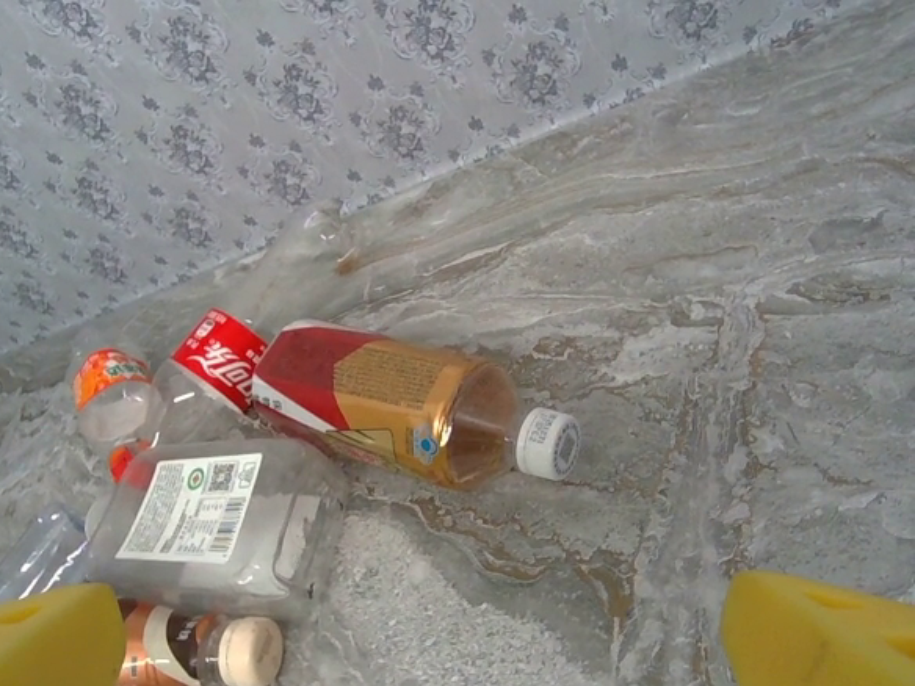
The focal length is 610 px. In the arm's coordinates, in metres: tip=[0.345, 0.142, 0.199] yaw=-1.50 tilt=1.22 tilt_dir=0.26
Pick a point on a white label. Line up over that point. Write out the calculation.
White label: pixel (188, 520)
Spot straight below the gripper: below the picture
Offset right in the picture ≈ -0.201 m
Offset up in the picture ≈ 0.127 m
Picture right, in the arm's axes = (cos(yaw), sin(yaw)) = (cos(-1.50), sin(-1.50)) = (0.071, -0.997)
Picture up, in the arm's axes = (-sin(yaw), cos(yaw)) = (0.997, 0.071)
Move = offset right × picture right + offset up × picture up = -0.201 × (0.071, -0.997) + 0.127 × (0.997, 0.071) = (0.112, 0.209) m
New position = tip + move = (0.345, 0.142) + (0.112, 0.209) = (0.457, 0.351) m
Length of the move = √(0.112² + 0.209²) = 0.237 m
Lined up to begin with (within 0.02 m)? 0.237 ≥ 0.02, so no
